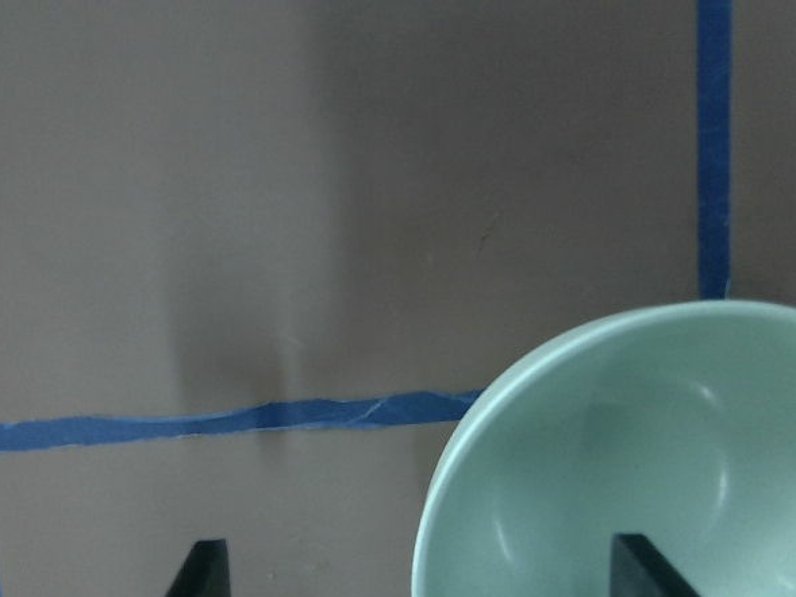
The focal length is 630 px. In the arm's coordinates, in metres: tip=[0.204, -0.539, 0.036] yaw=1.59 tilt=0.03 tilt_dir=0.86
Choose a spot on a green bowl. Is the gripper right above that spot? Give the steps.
Green bowl: at (648, 422)
Where the gripper would land: (415, 551)
Error right in the picture ≈ 0.072 m
Error up in the picture ≈ 0.024 m
Picture right, in the arm's axes = (cos(yaw), sin(yaw)) = (cos(1.59), sin(1.59)) = (-0.019, 1.000)
Picture up, in the arm's axes = (-sin(yaw), cos(yaw)) = (-1.000, -0.019)
Move = error right × picture right + error up × picture up = 0.072 × (-0.019, 1.000) + 0.024 × (-1.000, -0.019) = (-0.025, 0.072) m
Goal = tip + move = (0.204, -0.539) + (-0.025, 0.072) = (0.179, -0.467) m
Length of the move = √((-0.025)² + 0.072²) = 0.076 m
Lined up (within 0.02 m)? 0.076 ≥ 0.02, so no
